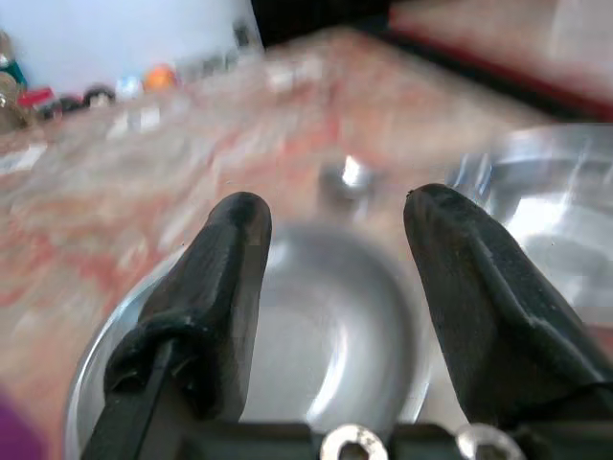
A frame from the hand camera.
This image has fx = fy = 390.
Estimate the distance between the camera and the bare plate at x=316, y=336. (in mm)
That's 208 millimeters.
Estimate the distance between the camera and the surface at x=198, y=193. (in mm)
That's 396 millimeters.
Estimate the distance between the camera and the surface at x=110, y=235. (in mm)
That's 369 millimeters.
Estimate the distance between the camera and the surface at x=23, y=362. (in mm)
That's 261 millimeters.
Estimate the distance between the camera and the surface at x=470, y=246. (in mm)
That's 67 millimeters.
Estimate the distance between the camera and the surface at x=599, y=242. (in mm)
That's 218 millimeters.
I'm wondering how far the surface at x=470, y=246 is from the bare plate at x=316, y=336. (in mm)
That's roughly 154 millimeters.
What's the depth of the surface at x=265, y=208 in this frame, in mm?
The depth is 102 millimeters.
